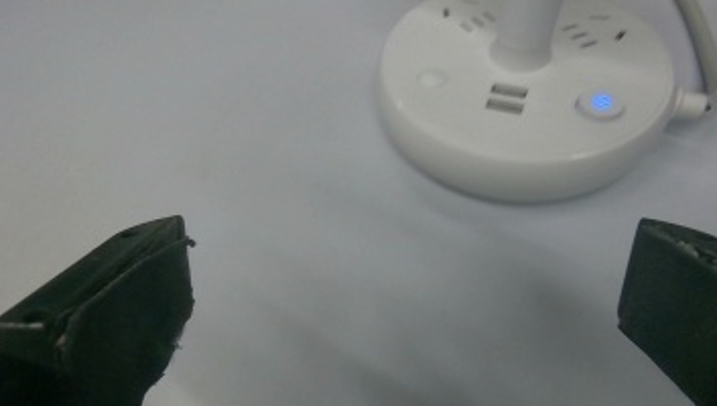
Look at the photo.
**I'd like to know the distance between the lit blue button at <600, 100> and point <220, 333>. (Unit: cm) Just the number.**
16.2

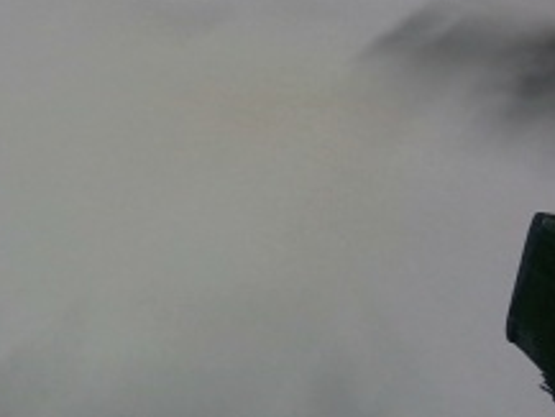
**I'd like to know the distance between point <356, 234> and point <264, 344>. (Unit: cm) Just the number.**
7.0

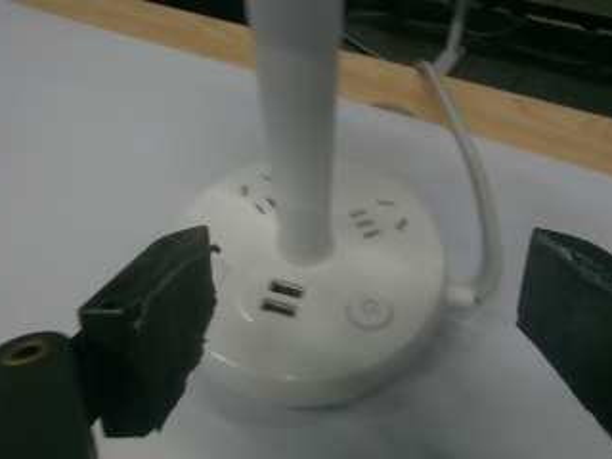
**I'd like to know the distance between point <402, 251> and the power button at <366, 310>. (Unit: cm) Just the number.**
3.3

